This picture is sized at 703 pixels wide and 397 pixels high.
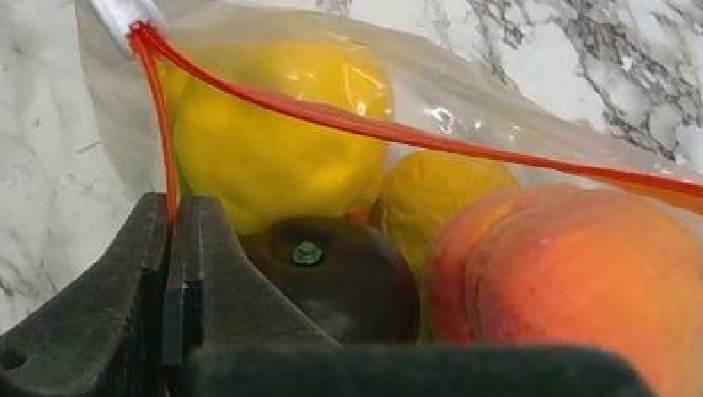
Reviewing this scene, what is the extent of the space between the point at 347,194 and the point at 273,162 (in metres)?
0.026

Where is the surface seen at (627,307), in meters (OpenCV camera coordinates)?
(0.062, 0.024, 0.195)

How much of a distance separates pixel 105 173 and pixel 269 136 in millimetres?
155

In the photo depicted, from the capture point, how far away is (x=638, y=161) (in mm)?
401

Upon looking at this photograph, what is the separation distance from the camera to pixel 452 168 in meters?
0.271

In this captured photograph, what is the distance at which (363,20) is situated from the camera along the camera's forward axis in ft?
1.335

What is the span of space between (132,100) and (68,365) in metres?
0.320

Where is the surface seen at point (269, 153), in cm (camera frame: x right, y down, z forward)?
(-2.5, -1.4, 23.4)

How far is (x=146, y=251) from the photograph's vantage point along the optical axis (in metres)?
0.107

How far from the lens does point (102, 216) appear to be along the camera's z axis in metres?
0.351

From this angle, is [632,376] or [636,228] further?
[636,228]

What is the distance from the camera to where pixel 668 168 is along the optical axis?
0.403m

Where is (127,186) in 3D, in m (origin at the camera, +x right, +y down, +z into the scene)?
(-0.107, -0.005, 0.358)

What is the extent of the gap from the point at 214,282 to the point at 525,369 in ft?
0.214

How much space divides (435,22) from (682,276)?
24.0 centimetres

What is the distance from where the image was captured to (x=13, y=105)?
1.186 ft

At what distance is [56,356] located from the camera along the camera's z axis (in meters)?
0.071

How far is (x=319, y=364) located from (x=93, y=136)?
353 millimetres

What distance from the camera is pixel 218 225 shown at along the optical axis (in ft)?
0.398
